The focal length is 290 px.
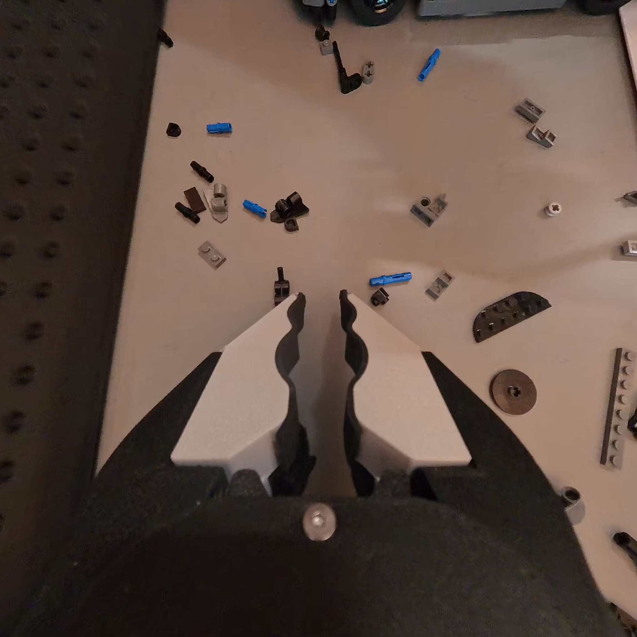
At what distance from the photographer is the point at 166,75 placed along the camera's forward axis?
20.3 cm

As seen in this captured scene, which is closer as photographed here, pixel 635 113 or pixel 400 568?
pixel 400 568

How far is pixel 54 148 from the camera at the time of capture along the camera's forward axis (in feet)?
0.549

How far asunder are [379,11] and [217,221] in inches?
7.23

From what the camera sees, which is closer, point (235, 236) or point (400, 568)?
point (400, 568)

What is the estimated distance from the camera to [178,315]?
168 mm

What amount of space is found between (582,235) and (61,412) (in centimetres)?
30.4

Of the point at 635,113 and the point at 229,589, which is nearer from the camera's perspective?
the point at 229,589

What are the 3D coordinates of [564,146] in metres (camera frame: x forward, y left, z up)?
(0.187, -0.160, 0.112)

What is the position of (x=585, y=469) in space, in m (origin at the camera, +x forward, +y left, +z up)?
(0.147, -0.139, -0.079)

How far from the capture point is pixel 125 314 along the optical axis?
16.8cm

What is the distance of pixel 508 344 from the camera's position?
16.1cm

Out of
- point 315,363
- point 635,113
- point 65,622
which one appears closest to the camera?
point 65,622

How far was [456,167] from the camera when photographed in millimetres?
185

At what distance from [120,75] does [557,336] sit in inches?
12.01

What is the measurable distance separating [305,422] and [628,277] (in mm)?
208

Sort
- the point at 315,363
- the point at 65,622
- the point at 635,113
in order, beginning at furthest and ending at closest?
the point at 635,113
the point at 315,363
the point at 65,622

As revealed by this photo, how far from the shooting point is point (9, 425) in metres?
0.136

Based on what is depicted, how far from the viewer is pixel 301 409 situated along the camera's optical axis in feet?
0.512

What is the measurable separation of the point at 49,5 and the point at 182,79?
86mm

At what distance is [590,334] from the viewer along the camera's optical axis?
0.530 feet

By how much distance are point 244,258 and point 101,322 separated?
3.34 inches

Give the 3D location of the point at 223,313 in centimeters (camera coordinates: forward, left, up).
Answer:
(16.8, 5.5, 0.3)
